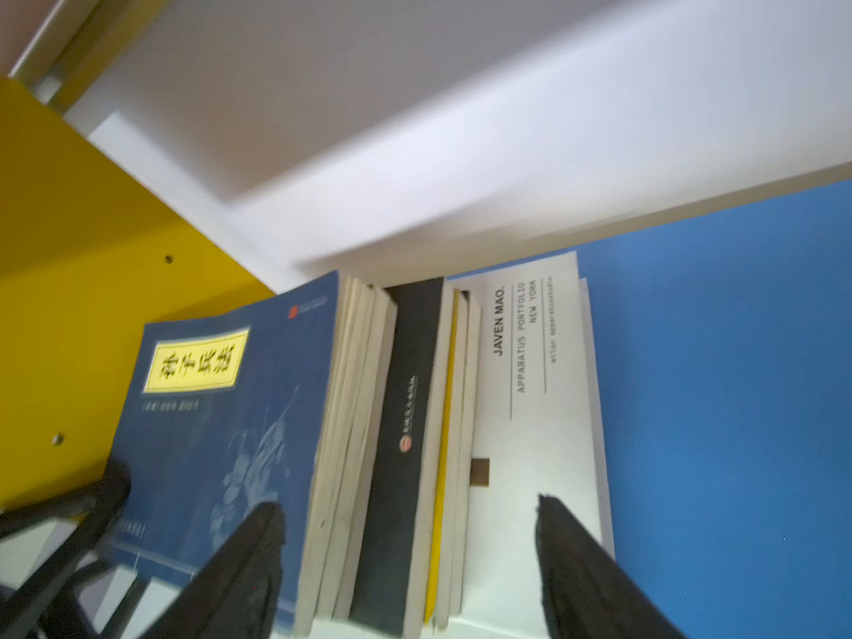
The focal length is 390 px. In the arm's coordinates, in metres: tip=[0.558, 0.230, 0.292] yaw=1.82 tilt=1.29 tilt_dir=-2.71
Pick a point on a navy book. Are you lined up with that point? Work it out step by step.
Navy book: at (226, 417)
Spot straight below the gripper: (553, 596)
Offset right in the picture ≈ -0.122 m
Offset up in the picture ≈ 0.069 m
Picture right, in the arm's axes = (cos(yaw), sin(yaw)) = (cos(1.82), sin(1.82)) = (-0.247, 0.969)
Picture up, in the arm's axes = (-sin(yaw), cos(yaw)) = (-0.969, -0.247)
Move = offset right × picture right + offset up × picture up = -0.122 × (-0.247, 0.969) + 0.069 × (-0.969, -0.247) = (-0.037, -0.135) m
New position = tip + move = (0.558, 0.230) + (-0.037, -0.135) = (0.521, 0.095) m
Distance to move = √((-0.037)² + (-0.135)²) = 0.140 m
Lined up (within 0.02 m)? 0.140 ≥ 0.02, so no
